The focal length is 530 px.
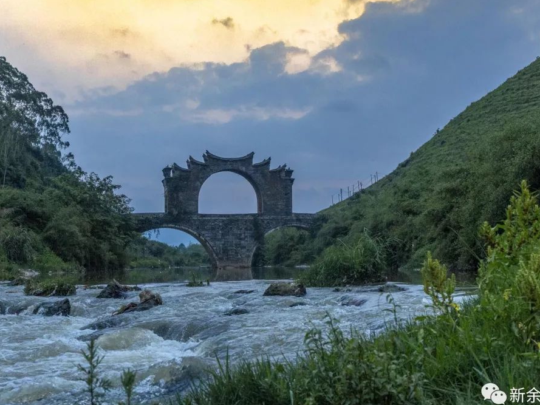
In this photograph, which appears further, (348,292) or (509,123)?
(509,123)

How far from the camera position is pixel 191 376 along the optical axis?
171 inches

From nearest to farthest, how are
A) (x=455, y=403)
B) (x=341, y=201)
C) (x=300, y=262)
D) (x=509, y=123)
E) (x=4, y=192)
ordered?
(x=455, y=403)
(x=509, y=123)
(x=4, y=192)
(x=300, y=262)
(x=341, y=201)

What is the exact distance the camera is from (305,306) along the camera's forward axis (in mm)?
9069

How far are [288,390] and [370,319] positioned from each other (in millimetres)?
4228

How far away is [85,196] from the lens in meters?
32.3

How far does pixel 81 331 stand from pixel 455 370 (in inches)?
232

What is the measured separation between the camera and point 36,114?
181 feet

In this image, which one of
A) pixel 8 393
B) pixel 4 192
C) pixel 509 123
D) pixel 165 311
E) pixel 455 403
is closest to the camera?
pixel 455 403

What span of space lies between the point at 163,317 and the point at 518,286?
6350mm

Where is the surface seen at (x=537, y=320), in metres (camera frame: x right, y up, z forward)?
(1.39, -0.61, 2.75)

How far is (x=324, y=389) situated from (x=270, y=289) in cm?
928

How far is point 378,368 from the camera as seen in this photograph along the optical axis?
99.1 inches

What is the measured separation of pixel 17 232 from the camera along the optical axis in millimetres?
24084

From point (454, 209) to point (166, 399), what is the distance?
16518 mm

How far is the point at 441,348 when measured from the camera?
9.89 ft

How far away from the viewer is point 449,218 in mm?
19625

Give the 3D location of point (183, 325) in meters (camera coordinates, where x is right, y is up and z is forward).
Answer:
(-1.19, -1.71, 7.31)

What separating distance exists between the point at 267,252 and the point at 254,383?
46.9 metres

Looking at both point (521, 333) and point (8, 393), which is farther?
point (8, 393)

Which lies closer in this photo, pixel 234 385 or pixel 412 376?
pixel 412 376

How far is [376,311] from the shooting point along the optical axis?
24.7 ft

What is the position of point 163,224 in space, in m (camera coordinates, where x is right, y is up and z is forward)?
(-9.10, -1.92, 45.03)
